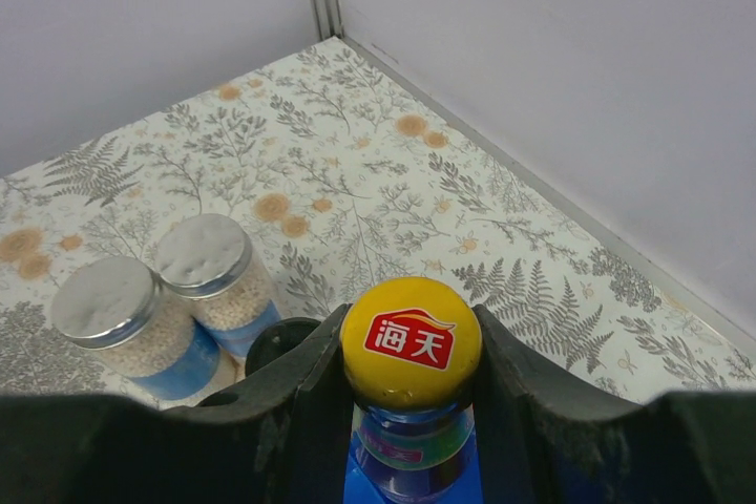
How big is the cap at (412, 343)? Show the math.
Physical size ≈ 3.2 cm
Edges: (341, 343), (481, 343)
Size in the image = 481 - 341 = 140 px
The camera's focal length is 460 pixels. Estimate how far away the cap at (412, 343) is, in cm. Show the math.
Distance from the camera = focal length × physical size / size in the image = 460 × 3.2 / 140 = 10.5 cm
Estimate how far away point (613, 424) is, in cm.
4.2
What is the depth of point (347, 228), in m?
0.48
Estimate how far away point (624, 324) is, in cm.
41.5
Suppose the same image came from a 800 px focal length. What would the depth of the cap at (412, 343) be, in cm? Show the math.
Distance from the camera = focal length × physical size / size in the image = 800 × 3.2 / 140 = 18.3 cm
